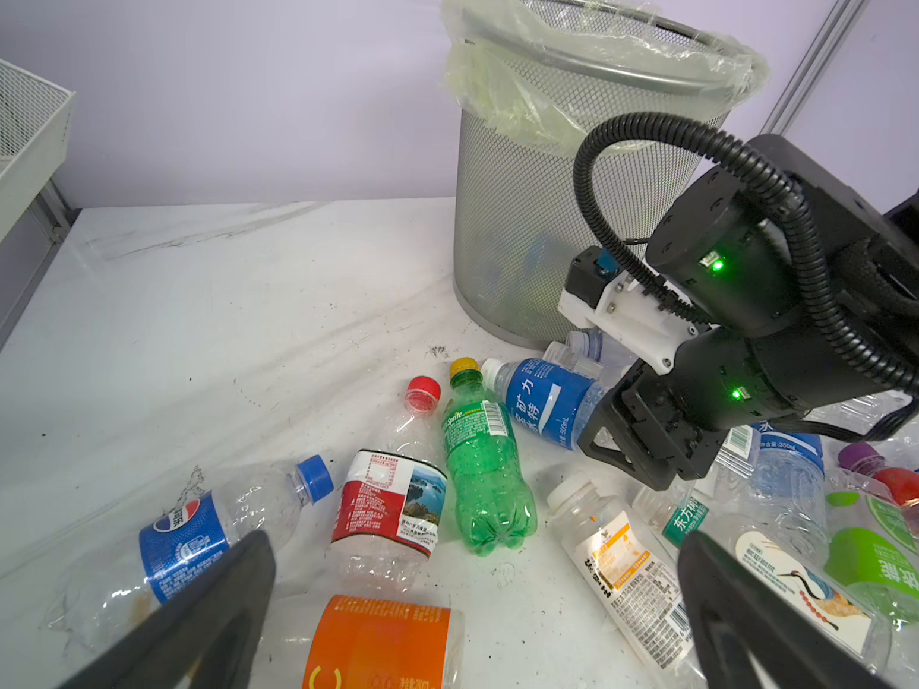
camera-relative depth of the orange-label bottle at (382,643) versus the bin at (536,223): closer or farther? -> Closer
Toward the blue-label bottle at (542,401), does the orange-label bottle at (382,643) need to move up or down in the image? -> Up
In this wrist-camera shot, is the orange-label bottle at (382,643) to the right or the left of the blue-label bottle at (542,401)? -> Left
Can you say whether moving the gripper left would take it away from the bin at (536,223)? True or false? -> True
Depth from the camera, the blue-label bottle at (542,401) as reference: is the orange-label bottle at (382,643) farther or closer? -> Closer
